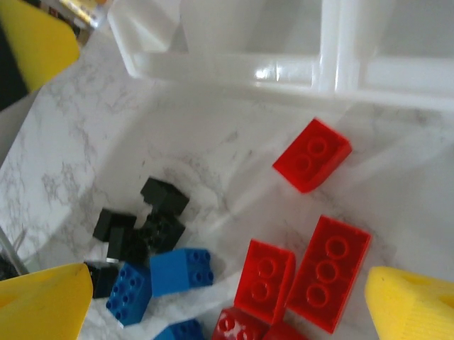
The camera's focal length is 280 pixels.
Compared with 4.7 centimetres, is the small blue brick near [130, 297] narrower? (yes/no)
Yes.
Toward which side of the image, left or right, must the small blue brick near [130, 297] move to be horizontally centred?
right
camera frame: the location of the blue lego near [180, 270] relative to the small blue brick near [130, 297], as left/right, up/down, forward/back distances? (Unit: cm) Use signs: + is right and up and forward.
+5.1, +3.6, -3.2
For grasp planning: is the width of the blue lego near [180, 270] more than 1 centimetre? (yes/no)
Yes.
